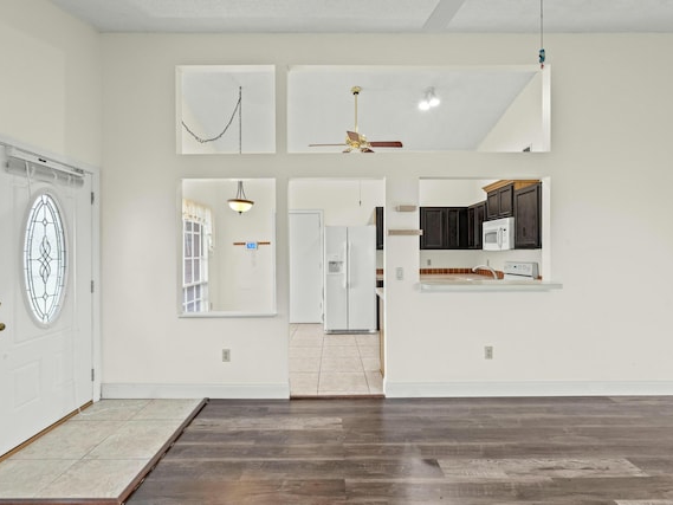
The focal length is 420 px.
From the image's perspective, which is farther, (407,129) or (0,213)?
(407,129)

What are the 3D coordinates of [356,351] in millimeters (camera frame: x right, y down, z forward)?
(256, 1259, 5305)

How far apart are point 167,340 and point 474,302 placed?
265 centimetres

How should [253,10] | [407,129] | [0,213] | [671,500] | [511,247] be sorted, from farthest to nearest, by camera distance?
[407,129] → [511,247] → [253,10] → [0,213] → [671,500]

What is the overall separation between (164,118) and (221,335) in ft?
6.23

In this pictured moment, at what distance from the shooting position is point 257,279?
7.31 meters

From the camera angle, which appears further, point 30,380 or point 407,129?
point 407,129

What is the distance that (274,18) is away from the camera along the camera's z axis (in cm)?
331

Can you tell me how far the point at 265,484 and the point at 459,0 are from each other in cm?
346

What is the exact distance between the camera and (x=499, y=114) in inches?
236

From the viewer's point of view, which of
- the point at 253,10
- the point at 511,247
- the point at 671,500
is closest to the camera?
the point at 671,500

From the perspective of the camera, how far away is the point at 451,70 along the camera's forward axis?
3.59 meters

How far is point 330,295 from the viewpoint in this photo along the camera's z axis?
6637mm

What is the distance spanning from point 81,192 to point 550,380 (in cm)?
419

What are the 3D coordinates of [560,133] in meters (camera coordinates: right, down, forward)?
(1.90, -1.02, 3.57)

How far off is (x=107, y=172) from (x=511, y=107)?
16.6 ft

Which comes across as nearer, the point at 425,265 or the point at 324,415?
the point at 324,415

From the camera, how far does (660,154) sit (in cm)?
357

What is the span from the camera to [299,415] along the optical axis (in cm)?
323

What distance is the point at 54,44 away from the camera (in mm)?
3053

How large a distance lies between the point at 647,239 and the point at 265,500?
361 centimetres

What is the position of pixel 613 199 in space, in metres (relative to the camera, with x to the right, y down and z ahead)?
(2.36, -0.45, 3.57)

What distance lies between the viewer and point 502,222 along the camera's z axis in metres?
5.15
